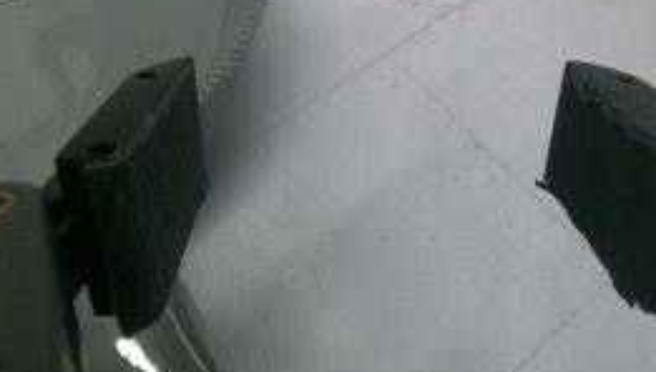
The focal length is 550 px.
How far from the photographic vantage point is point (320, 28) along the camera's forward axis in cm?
18.1

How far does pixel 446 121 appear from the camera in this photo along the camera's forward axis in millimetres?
165

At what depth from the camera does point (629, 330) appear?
13.8 centimetres

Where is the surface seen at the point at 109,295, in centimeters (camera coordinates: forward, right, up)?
(8.5, -3.3, -1.6)

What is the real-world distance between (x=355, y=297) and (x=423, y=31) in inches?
3.59

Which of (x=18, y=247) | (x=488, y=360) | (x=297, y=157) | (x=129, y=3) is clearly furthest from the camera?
(x=129, y=3)

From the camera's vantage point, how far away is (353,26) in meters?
0.181

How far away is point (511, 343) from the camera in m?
0.138

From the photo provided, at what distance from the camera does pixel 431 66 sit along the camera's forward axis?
0.173 meters

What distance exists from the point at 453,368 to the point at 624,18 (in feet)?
0.423

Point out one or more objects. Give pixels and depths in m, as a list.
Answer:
- dustpan [1, 59]: 0.181 m

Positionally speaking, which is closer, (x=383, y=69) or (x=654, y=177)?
(x=654, y=177)

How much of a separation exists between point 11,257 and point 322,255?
0.302 ft

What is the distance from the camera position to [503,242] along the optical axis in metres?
0.148

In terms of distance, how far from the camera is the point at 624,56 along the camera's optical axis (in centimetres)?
17.0

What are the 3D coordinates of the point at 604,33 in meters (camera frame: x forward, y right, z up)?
(0.175, 0.092, 0.050)

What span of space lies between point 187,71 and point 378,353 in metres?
0.083

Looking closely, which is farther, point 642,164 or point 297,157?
point 297,157
